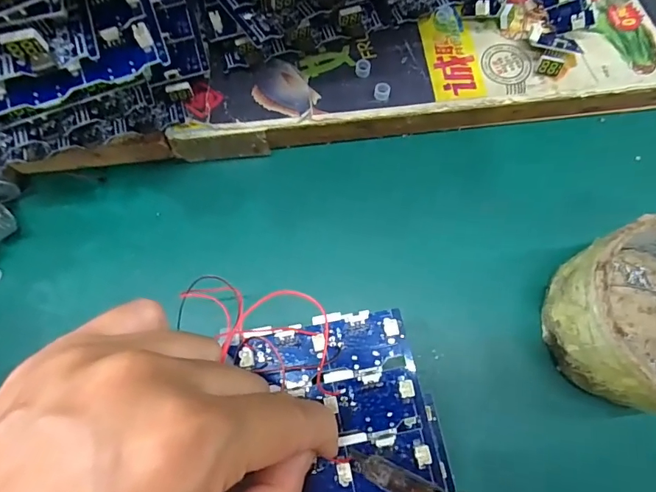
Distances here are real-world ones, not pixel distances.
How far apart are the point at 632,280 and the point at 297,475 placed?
0.644ft

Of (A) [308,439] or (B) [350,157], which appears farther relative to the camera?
(B) [350,157]

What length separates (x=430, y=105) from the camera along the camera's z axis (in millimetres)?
243

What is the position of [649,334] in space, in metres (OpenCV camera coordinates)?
(0.163, 0.045, 0.223)

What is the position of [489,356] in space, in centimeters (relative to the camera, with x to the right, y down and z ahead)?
(8.4, 5.7, 22.8)

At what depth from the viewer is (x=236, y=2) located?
0.221 meters

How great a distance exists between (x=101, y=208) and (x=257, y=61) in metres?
0.122

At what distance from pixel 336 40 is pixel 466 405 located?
0.692 feet

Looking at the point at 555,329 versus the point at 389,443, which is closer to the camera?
the point at 389,443

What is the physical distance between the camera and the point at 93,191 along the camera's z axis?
0.254m

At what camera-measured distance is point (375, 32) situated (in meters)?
0.257

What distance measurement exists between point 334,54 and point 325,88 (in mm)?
23

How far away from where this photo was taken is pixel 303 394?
0.176 meters

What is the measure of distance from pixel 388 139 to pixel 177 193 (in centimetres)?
12.8

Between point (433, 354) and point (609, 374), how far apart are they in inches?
3.06

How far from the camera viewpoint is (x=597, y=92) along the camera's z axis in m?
0.246

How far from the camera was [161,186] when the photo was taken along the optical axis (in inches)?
10.10

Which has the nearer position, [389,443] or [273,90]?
[389,443]

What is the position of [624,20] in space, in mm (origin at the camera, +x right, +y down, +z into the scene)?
(176, -133, 260)

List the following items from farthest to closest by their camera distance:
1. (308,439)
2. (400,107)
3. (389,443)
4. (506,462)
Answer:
1. (400,107)
2. (506,462)
3. (389,443)
4. (308,439)

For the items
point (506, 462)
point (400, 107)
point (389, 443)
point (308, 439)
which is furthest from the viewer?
point (400, 107)

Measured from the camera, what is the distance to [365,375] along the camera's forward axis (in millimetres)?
179

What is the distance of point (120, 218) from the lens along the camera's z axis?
250mm
